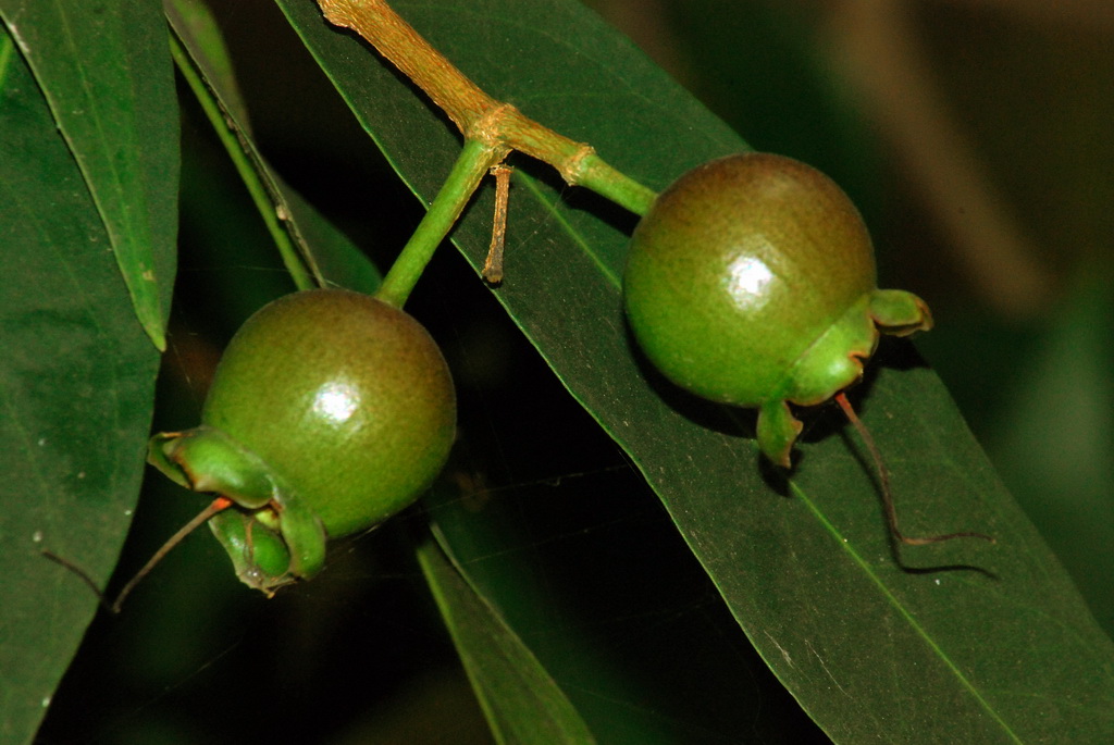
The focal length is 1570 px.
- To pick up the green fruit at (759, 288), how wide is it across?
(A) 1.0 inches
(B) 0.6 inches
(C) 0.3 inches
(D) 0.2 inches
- A
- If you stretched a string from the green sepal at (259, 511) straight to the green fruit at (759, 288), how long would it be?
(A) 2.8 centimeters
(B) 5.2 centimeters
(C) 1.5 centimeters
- B
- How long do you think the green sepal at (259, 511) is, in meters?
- 0.019 meters
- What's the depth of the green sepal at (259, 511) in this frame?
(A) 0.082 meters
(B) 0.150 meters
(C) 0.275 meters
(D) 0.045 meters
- B
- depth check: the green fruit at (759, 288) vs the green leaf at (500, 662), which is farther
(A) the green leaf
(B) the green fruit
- A
